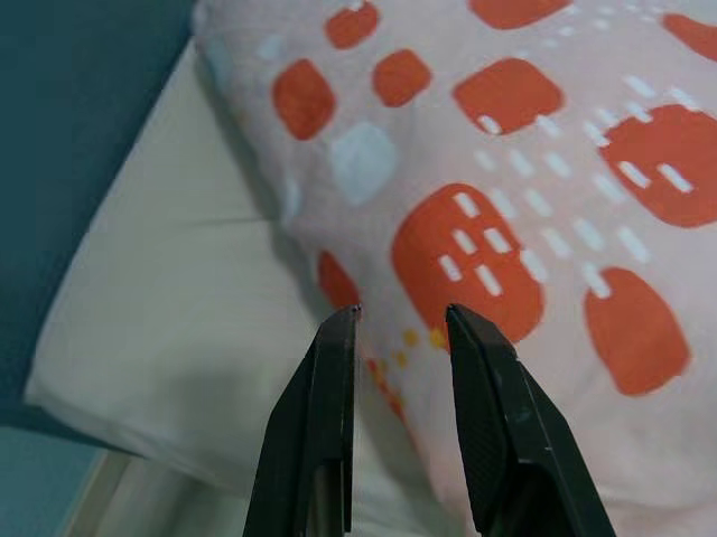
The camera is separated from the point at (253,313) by 39cm.
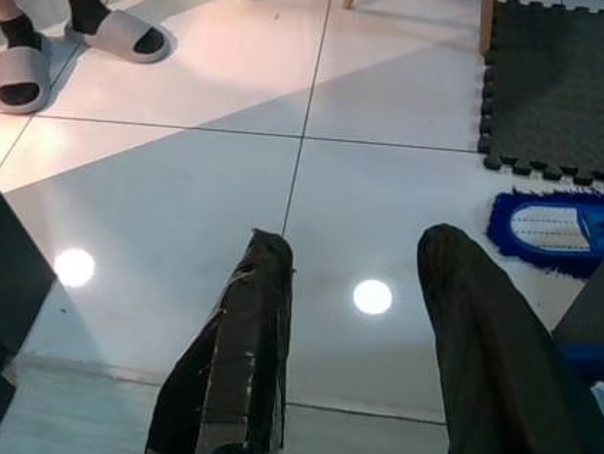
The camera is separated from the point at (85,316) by 88cm.
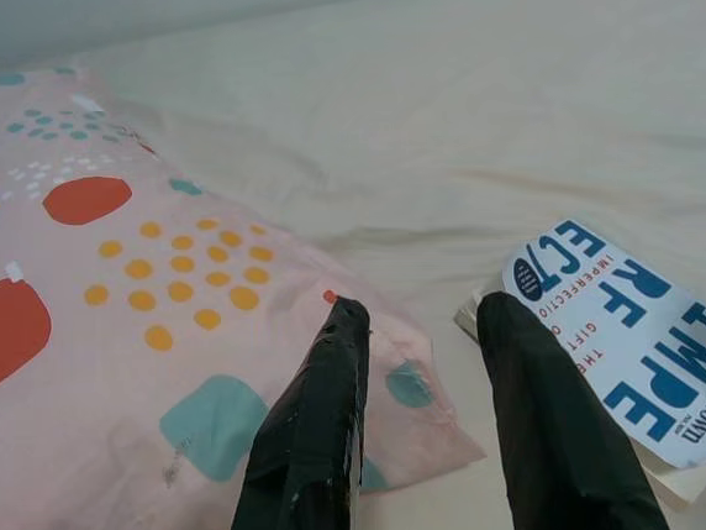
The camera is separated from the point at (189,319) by 28cm.
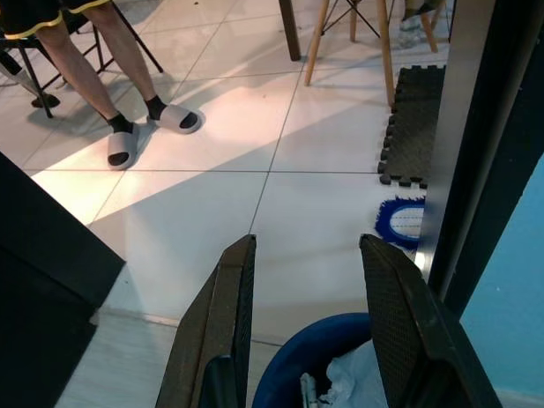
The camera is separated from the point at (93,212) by 117cm.
